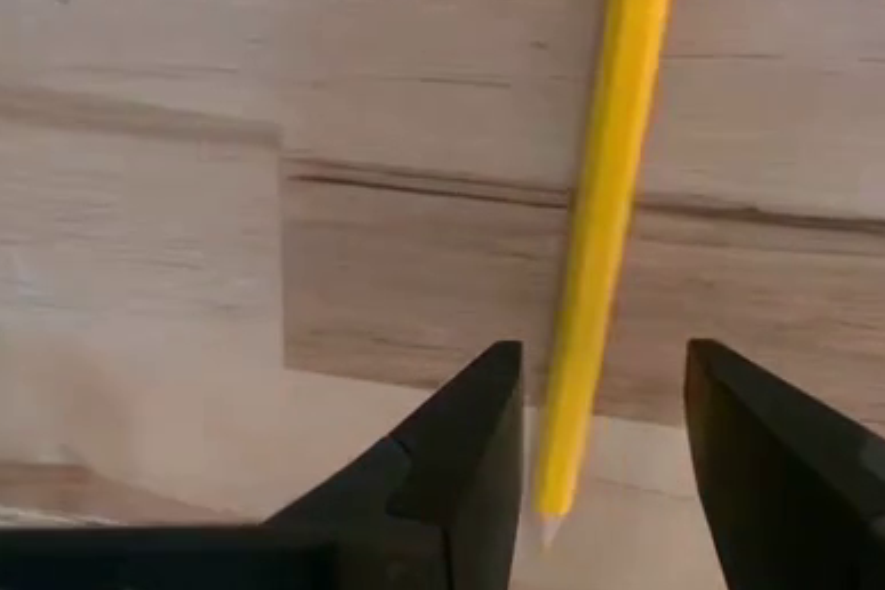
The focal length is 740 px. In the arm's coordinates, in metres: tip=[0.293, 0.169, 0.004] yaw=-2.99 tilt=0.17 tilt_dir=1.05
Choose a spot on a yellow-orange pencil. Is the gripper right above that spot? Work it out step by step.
Yellow-orange pencil: at (614, 174)
Going straight down, the gripper lands at: (617, 324)
Gap right in the image ≈ -0.002 m
Gap up in the image ≈ 0.027 m
Image right, in the arm's axes = (cos(yaw), sin(yaw)) = (cos(-2.99), sin(-2.99)) = (-0.989, -0.151)
Image up, in the arm's axes = (-sin(yaw), cos(yaw)) = (0.151, -0.989)
Move = gap right × image right + gap up × image up = -0.002 × (-0.989, -0.151) + 0.027 × (0.151, -0.989) = (0.006, -0.026) m
Target = tip + move = (0.293, 0.169) + (0.006, -0.026) = (0.299, 0.143) m
Length of the move = √(0.006² + (-0.026)²) = 0.027 m
Lined up (within 0.02 m)? 0.027 ≥ 0.02, so no
